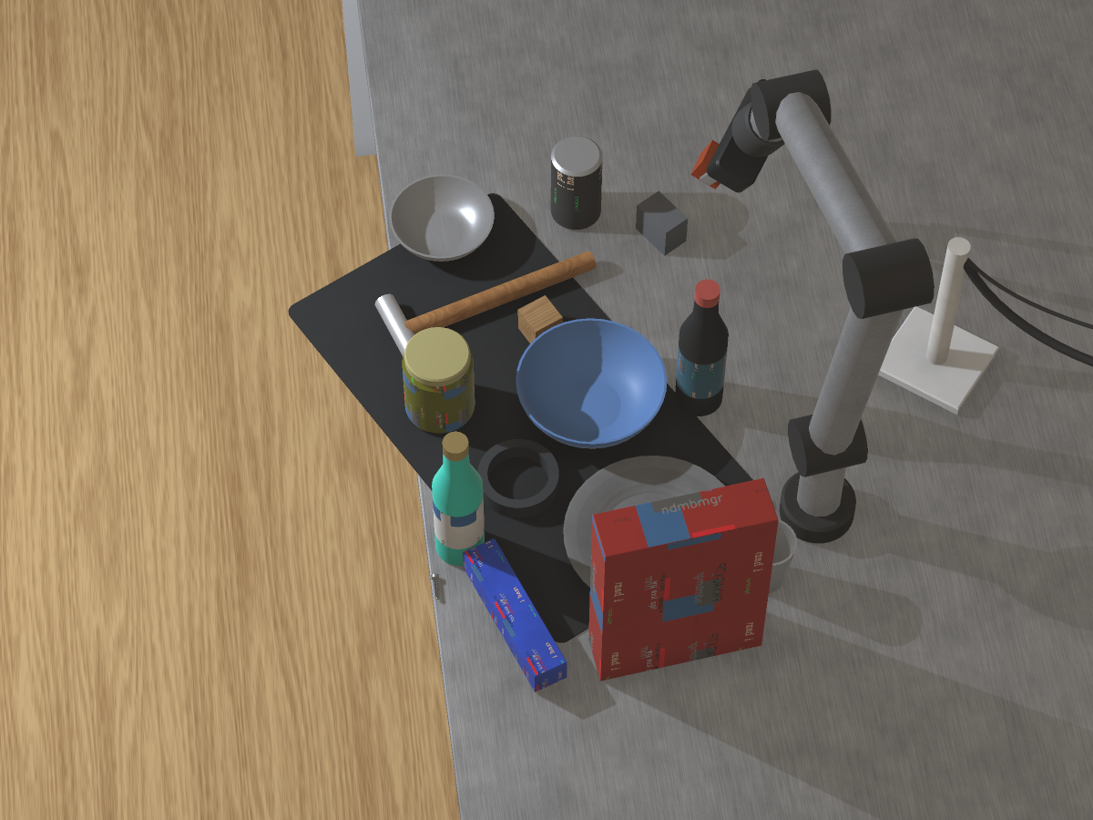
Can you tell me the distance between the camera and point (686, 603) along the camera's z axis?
10.802ft

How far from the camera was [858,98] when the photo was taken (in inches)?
153.02

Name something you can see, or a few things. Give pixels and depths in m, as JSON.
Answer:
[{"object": "hammer", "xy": [479, 300], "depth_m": 3.670}, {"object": "jar", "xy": [438, 380], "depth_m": 3.490}]

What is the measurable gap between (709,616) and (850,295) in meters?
0.506

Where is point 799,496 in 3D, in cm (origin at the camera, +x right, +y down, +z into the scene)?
(30.6, 10.4, 348.2)

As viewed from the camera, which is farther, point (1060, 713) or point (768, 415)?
point (768, 415)

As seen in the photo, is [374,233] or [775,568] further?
[374,233]

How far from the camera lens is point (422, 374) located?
137.57 inches

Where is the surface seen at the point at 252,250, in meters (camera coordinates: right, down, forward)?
(-0.488, -0.266, 4.781)

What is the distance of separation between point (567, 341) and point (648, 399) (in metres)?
0.130

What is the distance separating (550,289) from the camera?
3710 millimetres

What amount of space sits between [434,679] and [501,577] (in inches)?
37.08

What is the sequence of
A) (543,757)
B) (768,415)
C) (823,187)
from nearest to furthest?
(823,187), (543,757), (768,415)

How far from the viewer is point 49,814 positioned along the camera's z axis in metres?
4.218

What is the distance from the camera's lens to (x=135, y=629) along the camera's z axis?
4.388 m

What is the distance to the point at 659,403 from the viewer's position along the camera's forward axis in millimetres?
3543

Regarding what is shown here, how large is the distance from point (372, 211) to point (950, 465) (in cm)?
154.0

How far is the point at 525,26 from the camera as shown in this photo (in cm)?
395.5
